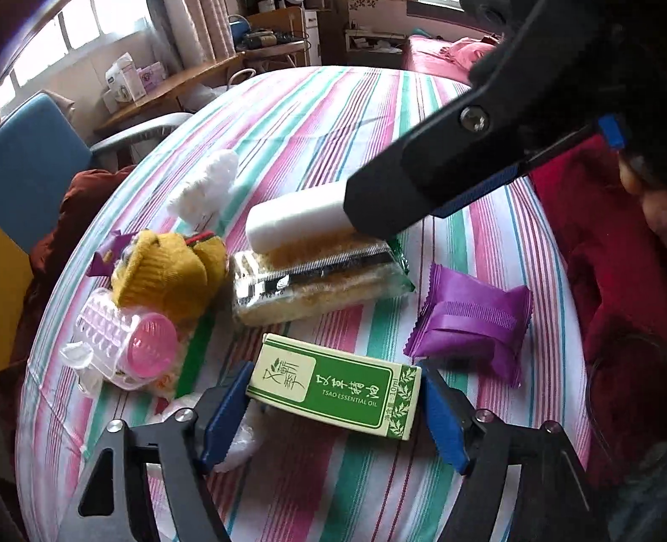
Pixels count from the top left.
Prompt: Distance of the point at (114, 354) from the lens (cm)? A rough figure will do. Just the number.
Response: 8

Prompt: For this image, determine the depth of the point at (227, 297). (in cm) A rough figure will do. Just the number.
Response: 16

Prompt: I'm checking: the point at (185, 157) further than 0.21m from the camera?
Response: yes

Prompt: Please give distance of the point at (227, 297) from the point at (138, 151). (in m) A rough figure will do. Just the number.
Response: 1.27

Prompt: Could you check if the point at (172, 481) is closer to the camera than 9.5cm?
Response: yes

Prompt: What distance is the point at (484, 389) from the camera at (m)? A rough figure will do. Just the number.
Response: 0.11

